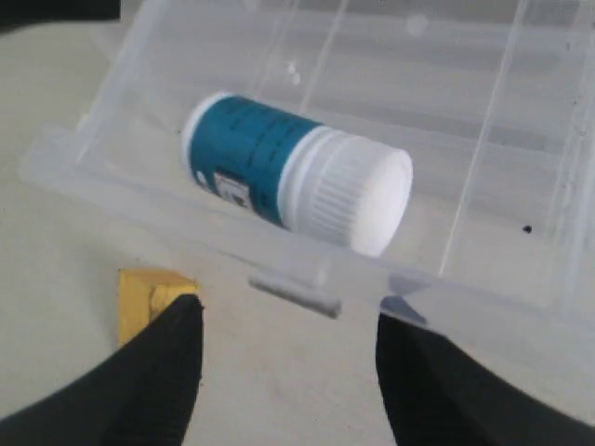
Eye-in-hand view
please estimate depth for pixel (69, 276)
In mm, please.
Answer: I'd estimate 384 mm.
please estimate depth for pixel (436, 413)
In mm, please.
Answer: I'd estimate 80 mm.
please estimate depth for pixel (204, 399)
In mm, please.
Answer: I'd estimate 293 mm.
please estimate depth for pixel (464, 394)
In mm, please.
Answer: I'd estimate 74 mm.
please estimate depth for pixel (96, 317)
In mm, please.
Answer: I'd estimate 353 mm.
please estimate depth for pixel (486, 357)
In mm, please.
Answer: I'd estimate 255 mm.
